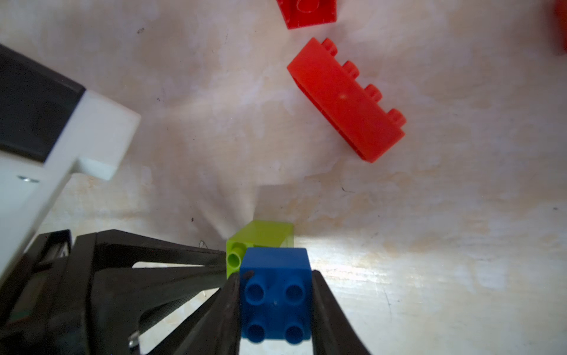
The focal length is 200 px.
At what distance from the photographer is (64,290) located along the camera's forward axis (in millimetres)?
81

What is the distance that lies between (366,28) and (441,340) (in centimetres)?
18.2

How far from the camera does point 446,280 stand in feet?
0.386

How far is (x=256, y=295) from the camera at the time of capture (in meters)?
0.085

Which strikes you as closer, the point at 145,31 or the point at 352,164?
the point at 352,164

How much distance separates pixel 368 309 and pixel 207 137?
16.4 cm

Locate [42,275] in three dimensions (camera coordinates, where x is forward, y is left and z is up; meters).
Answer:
(0.089, 0.105, -0.044)

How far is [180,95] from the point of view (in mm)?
165

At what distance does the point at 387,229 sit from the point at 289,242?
6.3cm

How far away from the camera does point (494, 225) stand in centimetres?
10.9

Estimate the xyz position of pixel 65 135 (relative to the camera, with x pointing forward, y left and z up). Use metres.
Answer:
(0.077, 0.081, 0.012)

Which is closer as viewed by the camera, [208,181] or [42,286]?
[42,286]

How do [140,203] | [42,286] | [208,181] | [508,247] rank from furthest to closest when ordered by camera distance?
[140,203]
[208,181]
[508,247]
[42,286]

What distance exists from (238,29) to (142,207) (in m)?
0.168

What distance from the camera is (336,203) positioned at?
0.134 metres

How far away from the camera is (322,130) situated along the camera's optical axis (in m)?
0.133

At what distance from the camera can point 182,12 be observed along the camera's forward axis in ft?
0.523

